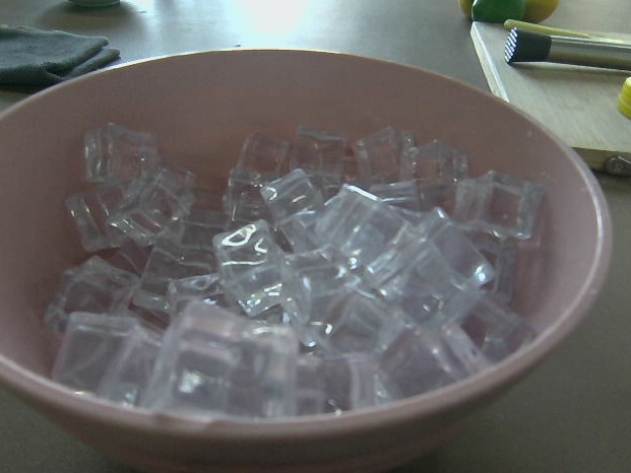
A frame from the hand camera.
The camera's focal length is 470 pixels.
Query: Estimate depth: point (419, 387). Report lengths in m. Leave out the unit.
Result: 0.117
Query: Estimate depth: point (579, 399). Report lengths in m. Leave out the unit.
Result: 0.195
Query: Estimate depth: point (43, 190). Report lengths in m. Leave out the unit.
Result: 0.175
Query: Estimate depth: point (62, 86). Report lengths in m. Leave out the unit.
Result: 0.184
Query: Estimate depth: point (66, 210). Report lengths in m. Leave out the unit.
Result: 0.185
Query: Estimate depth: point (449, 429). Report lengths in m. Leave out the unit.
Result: 0.111
